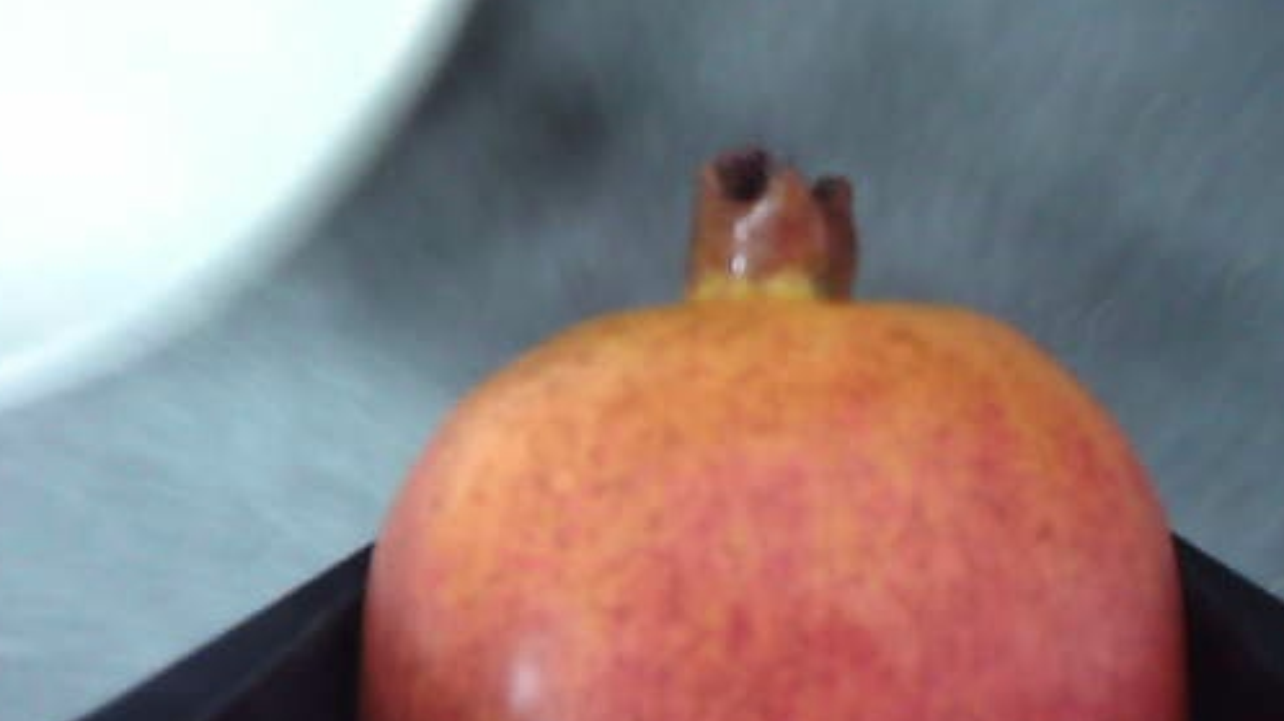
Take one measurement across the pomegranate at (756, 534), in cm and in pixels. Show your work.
Physical size ≈ 6.6 cm
Edge pixels: (381, 534), (1169, 534)
Apparent size = 1169 - 381 = 788 px
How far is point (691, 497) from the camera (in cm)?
8.4
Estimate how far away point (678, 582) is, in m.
0.081
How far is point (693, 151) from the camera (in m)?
0.164
